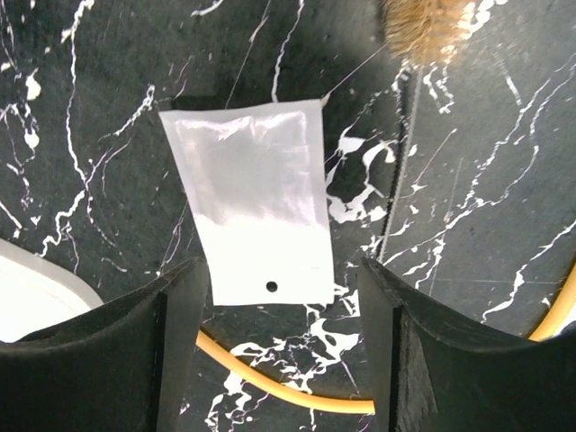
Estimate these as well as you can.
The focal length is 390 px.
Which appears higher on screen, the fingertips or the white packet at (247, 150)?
the white packet at (247, 150)
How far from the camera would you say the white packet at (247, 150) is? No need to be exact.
15 centimetres
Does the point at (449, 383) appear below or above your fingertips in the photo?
below
